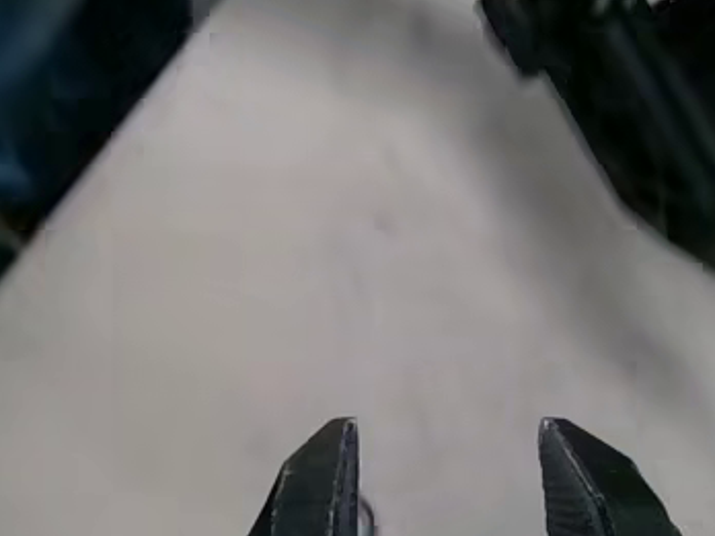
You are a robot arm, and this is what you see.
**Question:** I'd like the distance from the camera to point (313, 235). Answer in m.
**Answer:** Roughly 0.244m

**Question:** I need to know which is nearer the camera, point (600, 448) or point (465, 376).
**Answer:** Point (600, 448)

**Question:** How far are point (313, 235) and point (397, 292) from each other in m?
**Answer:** Roughly 0.031m

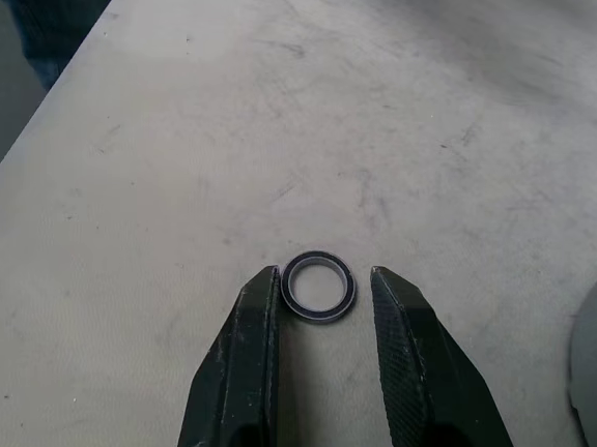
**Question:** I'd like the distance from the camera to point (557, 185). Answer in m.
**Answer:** Roughly 0.139m

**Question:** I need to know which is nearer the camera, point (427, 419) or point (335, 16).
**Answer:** Point (427, 419)

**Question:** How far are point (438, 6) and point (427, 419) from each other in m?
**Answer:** Roughly 0.188m

